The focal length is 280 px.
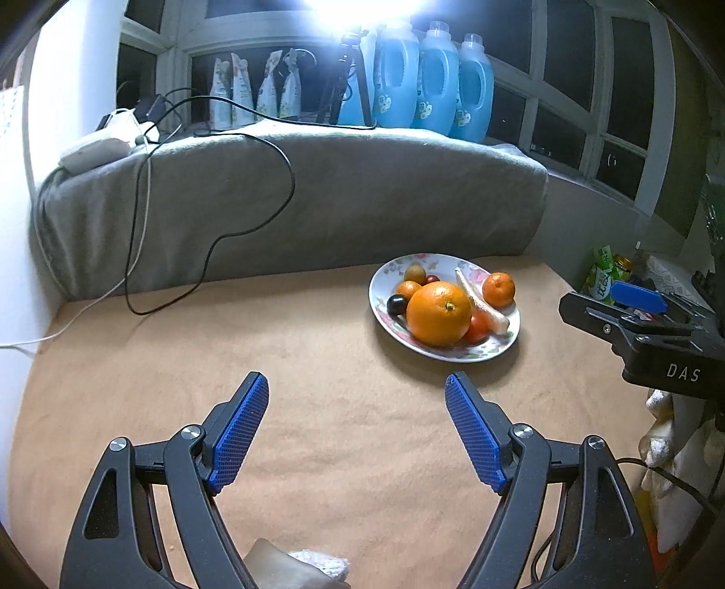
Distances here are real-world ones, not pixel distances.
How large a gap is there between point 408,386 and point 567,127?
1.823 m

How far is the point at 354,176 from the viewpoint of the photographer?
310mm

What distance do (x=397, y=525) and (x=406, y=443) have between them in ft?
0.228

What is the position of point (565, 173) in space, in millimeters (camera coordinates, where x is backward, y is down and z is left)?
(-1264, -807, -1316)

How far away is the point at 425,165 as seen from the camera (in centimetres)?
32.1

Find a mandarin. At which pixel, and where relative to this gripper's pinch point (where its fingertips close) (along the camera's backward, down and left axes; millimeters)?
(498,290), offset (-158, -47, -160)

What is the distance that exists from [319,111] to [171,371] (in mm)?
432

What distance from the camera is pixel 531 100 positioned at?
0.928m

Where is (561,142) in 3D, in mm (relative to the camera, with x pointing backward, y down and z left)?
(-1118, -944, -1207)

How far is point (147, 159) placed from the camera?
0.219 m

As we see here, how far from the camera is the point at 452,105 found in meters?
0.473

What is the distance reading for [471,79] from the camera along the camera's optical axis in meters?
0.460

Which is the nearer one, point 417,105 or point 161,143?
point 161,143

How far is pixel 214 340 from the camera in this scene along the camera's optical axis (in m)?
0.267

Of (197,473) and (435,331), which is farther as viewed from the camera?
(435,331)

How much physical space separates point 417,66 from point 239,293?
1.808 ft

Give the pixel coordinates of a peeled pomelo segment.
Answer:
[476,295]

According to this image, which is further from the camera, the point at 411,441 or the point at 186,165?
the point at 186,165

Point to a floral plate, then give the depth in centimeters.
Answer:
(385, 281), 33.0 centimeters

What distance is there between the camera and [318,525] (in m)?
0.143
